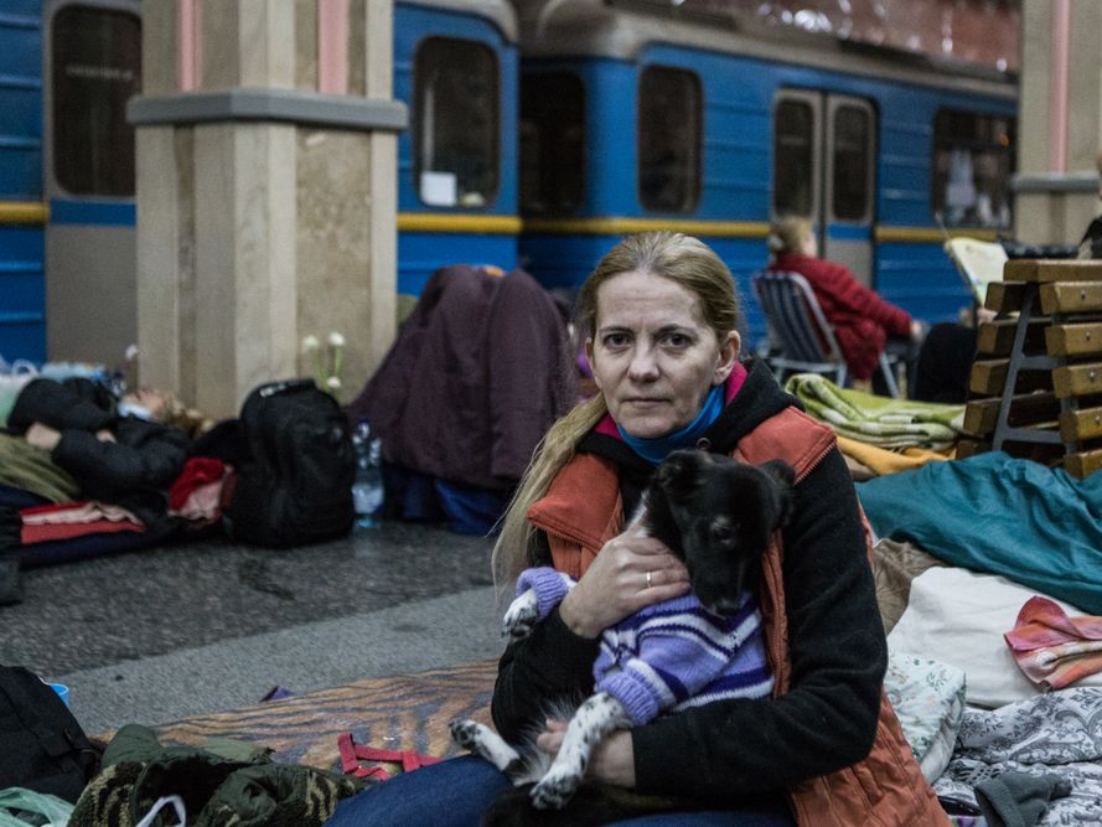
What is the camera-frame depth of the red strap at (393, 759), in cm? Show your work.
Edge pixels: (337, 735), (434, 762)
Physical span parallel to the image plane ≈ 23.9 cm
Apparent span = √((434 − 337)² + (762 − 735)²) = 101 px
Focal length ≈ 1560 px
Distance from the camera = focal length × physical span ÷ apparent span = 1560 × 23.9 ÷ 101 = 369.1 cm
